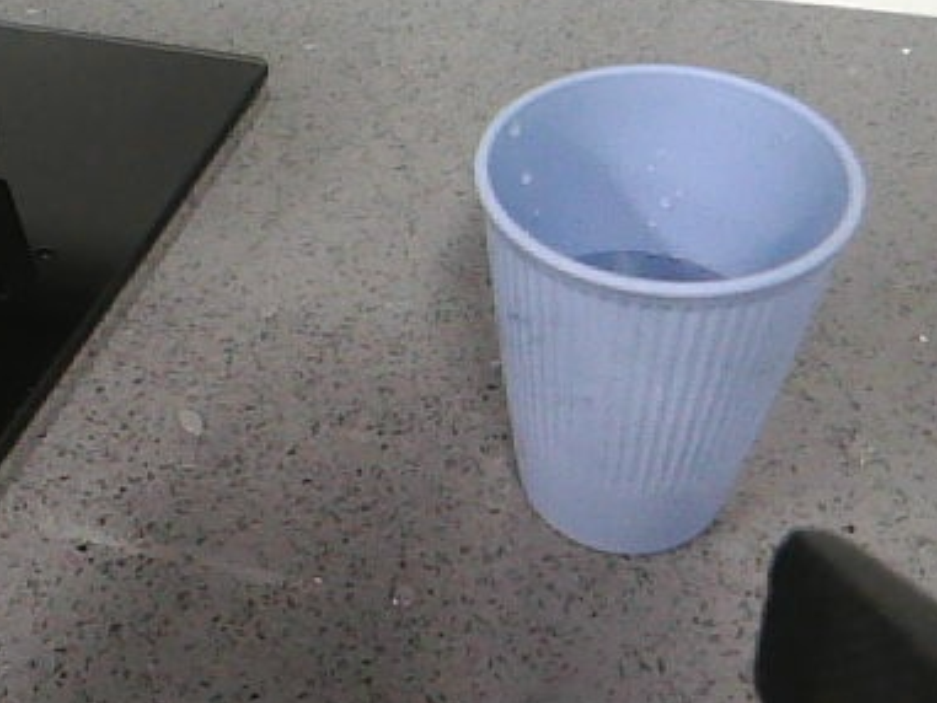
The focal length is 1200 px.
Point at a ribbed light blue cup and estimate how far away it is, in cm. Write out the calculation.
Position in the image: (675, 210)
Opposite edges: (524, 490), (722, 73)
Size in pixels = sqrt((722 - 524)^2 + (490 - 73)^2) = 462 px
Physical size ≈ 11.8 cm
Depth = focal length * physical size / size in pixels = 1200 * 11.8 / 462 = 30.6 cm
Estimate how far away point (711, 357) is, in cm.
24.9
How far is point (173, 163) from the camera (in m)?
0.442
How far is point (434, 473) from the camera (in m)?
0.339
